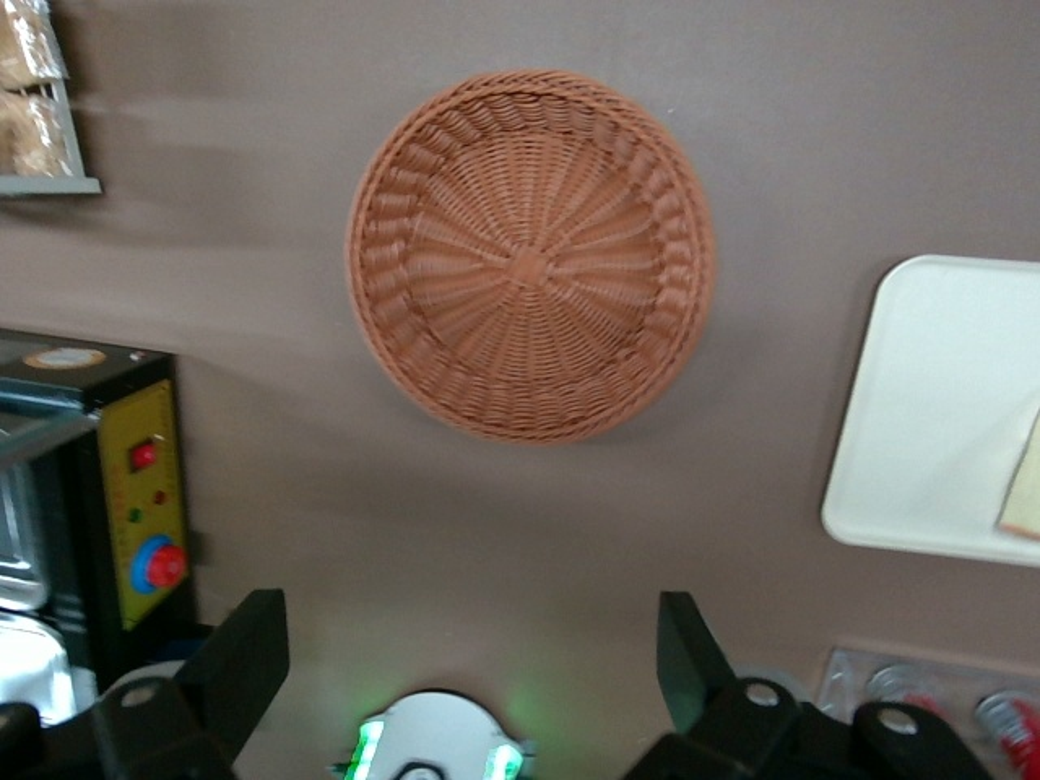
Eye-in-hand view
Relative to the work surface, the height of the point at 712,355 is zero centimetres.
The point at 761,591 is zero centimetres above the work surface.
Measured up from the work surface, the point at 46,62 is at four centimetres.
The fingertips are forty-two centimetres off the work surface.
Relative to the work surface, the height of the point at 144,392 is five centimetres.
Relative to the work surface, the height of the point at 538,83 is six centimetres.
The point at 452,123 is four centimetres above the work surface.
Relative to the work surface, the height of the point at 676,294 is four centimetres.
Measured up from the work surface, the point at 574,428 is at five centimetres.
